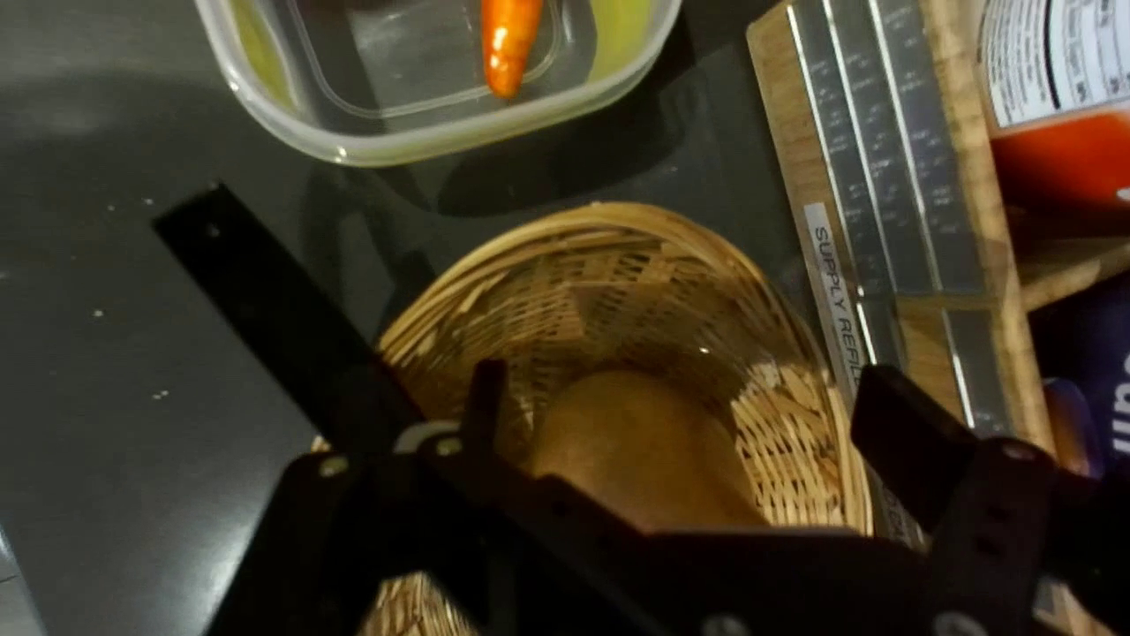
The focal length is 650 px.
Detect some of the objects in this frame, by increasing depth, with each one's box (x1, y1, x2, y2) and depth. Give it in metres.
1. orange labeled container: [968, 0, 1130, 225], 0.143 m
2. wooden box: [748, 0, 1130, 633], 0.171 m
3. wicker basket: [365, 203, 870, 636], 0.182 m
4. orange chili pepper: [482, 0, 543, 99], 0.192 m
5. clear plastic container: [197, 0, 681, 166], 0.207 m

